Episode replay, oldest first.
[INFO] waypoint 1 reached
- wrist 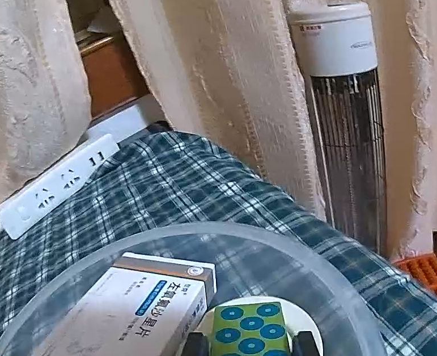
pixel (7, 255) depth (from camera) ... 36.1 centimeters
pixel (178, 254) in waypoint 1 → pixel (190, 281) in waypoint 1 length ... 3.6 centimeters
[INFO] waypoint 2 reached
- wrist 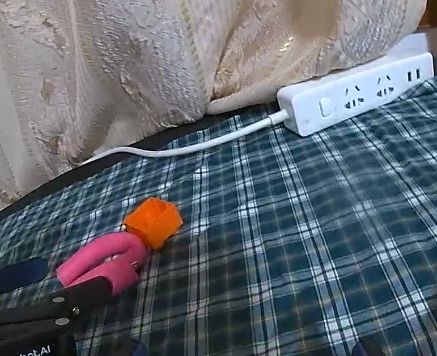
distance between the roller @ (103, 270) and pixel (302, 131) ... 20.9 centimeters
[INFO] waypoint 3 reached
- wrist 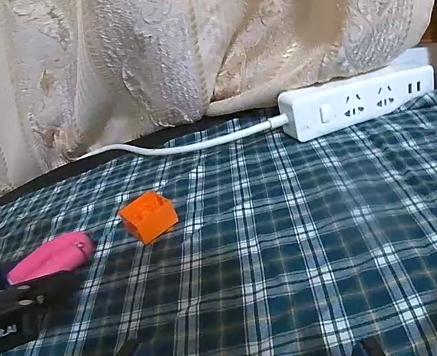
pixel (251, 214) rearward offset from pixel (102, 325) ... 5.1 centimeters
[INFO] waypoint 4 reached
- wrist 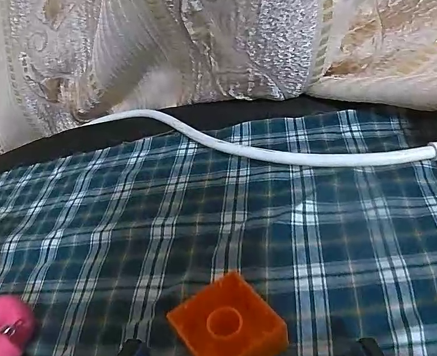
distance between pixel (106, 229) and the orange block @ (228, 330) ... 11.3 centimeters
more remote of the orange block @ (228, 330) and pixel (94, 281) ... pixel (94, 281)
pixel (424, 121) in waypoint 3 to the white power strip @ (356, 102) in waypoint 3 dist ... 7.2 centimeters
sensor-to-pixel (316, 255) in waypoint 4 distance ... 15.3 centimeters
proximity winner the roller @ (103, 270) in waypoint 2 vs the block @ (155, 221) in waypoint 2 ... the roller
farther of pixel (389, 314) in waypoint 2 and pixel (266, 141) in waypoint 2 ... pixel (266, 141) in waypoint 2
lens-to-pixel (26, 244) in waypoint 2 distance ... 34.6 centimeters
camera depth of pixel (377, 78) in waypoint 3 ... 31.5 centimeters
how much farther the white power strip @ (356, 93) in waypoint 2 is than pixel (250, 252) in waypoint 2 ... 9.9 centimeters
